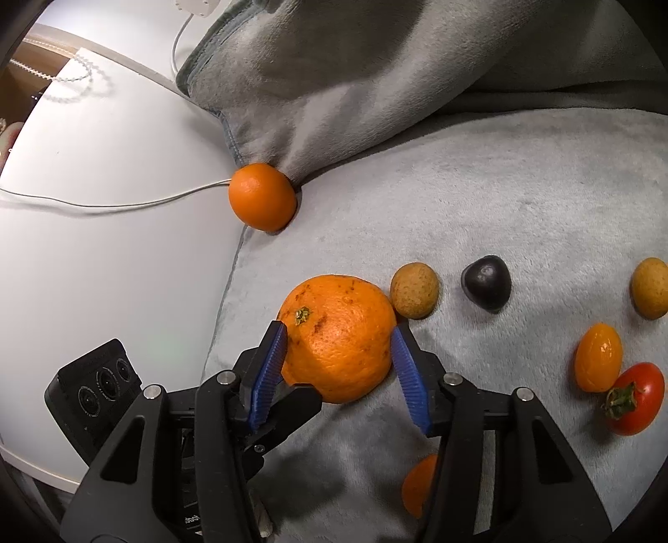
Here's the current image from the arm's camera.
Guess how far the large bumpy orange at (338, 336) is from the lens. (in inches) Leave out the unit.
4.5
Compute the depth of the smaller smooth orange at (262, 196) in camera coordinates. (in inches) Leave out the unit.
9.1
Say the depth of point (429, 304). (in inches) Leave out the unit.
4.8
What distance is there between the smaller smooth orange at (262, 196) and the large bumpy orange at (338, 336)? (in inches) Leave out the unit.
6.6
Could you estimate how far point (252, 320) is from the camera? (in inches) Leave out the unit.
9.6
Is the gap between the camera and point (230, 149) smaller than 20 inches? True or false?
True.
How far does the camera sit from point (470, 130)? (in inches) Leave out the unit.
5.7
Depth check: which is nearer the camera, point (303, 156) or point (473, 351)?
point (473, 351)
